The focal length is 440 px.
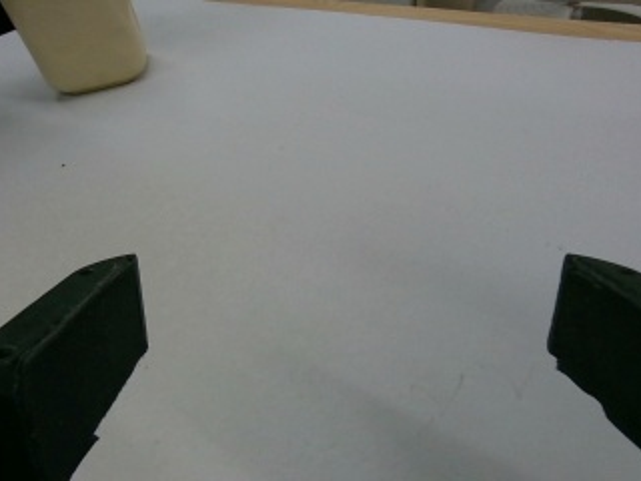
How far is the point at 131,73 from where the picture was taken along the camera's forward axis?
13.97 inches

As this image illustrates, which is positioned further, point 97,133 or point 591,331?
point 97,133

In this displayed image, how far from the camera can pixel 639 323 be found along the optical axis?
7.4 cm

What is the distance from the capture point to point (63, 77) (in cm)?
33.8

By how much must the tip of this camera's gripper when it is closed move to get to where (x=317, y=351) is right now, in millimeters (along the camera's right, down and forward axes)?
(-7, 35, 51)

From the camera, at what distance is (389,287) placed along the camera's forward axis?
183 millimetres

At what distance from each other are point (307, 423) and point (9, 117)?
353 millimetres

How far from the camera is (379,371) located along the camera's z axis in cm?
15.6

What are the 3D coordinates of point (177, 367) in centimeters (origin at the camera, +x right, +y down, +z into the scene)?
(-5.5, 4.9, 16.4)

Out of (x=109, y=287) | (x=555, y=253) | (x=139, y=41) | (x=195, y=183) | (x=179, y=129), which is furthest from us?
(x=139, y=41)

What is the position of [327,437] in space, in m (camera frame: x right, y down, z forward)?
(0.002, 0.064, 0.141)

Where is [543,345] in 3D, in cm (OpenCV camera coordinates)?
(8.0, 3.8, 15.8)

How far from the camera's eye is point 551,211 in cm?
20.6

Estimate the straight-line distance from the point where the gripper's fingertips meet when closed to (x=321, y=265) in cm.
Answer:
8.3

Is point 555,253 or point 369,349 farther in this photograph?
point 555,253

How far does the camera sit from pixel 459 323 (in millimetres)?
167

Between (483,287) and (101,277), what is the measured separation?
0.146m

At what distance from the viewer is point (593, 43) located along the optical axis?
32.9 cm

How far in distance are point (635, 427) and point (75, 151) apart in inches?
12.67

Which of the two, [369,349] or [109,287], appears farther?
[369,349]

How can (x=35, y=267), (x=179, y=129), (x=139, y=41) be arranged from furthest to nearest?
(x=139, y=41)
(x=179, y=129)
(x=35, y=267)

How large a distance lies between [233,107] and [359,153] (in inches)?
4.45

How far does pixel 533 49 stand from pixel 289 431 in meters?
0.329

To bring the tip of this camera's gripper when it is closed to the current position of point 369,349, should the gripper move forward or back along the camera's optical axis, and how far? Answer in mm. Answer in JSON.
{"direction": "forward", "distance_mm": 50}

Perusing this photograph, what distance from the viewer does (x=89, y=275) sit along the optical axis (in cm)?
8.0

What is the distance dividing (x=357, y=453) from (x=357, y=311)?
0.180ft

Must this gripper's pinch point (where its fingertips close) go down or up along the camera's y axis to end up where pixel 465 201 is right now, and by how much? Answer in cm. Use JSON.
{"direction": "up", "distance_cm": 2.6}
